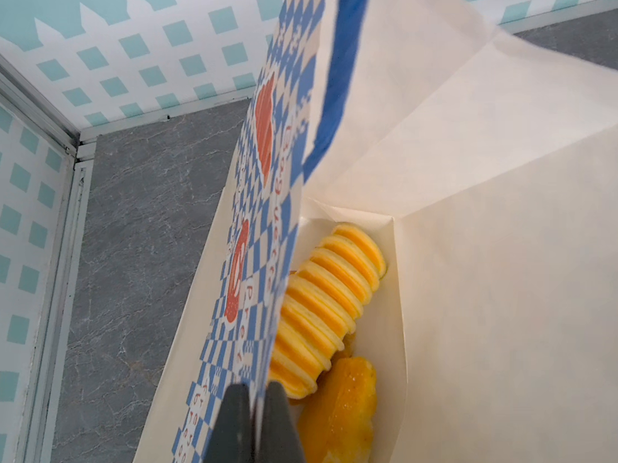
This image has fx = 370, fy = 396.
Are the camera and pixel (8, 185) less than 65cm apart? Yes.
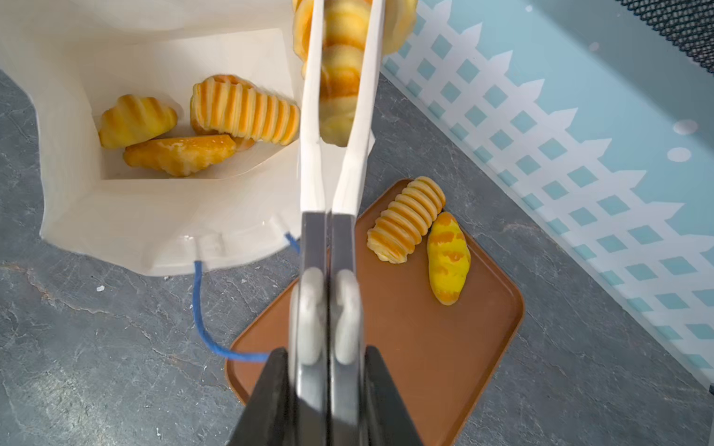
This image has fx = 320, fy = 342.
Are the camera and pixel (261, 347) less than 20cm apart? No.
